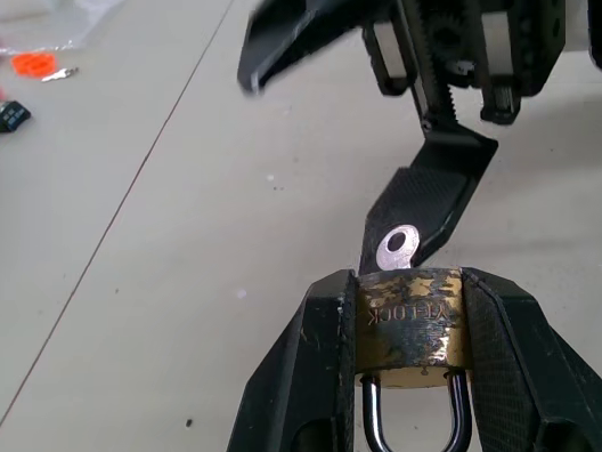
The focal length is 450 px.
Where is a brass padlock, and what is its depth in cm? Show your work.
Location: (412, 319)
Opposite edges: (413, 268), (413, 387)
Apparent size = 387 - 268 = 119 px
Physical size: about 2.5 cm
Depth = focal length * physical size / apparent size = 450 * 2.5 / 119 = 9.5 cm
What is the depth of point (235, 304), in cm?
22.7
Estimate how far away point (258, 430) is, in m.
0.06
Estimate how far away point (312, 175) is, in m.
0.29
